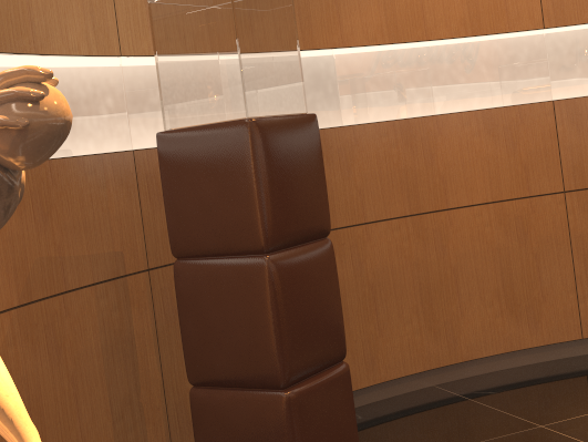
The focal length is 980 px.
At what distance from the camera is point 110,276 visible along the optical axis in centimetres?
401

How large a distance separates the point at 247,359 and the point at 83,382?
0.71 metres

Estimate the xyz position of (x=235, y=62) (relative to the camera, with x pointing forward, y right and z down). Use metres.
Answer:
(3.48, -0.21, -0.57)

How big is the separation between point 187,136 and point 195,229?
0.34 m

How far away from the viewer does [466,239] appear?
5.38m

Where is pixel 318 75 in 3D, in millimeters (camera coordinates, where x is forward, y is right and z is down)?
(4967, 124, -739)

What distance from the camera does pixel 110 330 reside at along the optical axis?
157 inches

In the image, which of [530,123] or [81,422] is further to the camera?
[530,123]

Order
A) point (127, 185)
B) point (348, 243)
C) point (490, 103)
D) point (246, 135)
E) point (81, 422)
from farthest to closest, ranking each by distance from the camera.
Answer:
point (490, 103), point (348, 243), point (127, 185), point (81, 422), point (246, 135)

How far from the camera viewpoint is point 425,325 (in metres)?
5.29

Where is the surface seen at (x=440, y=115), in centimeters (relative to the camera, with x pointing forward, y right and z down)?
(531, 79, -57)

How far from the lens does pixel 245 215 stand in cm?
350

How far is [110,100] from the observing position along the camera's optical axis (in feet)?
13.4

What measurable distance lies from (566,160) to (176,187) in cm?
270

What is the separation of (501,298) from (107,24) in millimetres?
2673

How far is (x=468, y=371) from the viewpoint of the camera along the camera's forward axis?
215 inches

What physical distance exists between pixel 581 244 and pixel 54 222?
10.2 feet

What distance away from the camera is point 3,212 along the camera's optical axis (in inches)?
41.3

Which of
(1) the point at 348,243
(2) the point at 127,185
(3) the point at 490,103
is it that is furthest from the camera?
(3) the point at 490,103

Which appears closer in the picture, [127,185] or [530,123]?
[127,185]

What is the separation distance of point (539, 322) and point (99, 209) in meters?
2.72

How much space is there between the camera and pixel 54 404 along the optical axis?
368 cm

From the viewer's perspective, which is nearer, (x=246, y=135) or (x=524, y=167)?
(x=246, y=135)
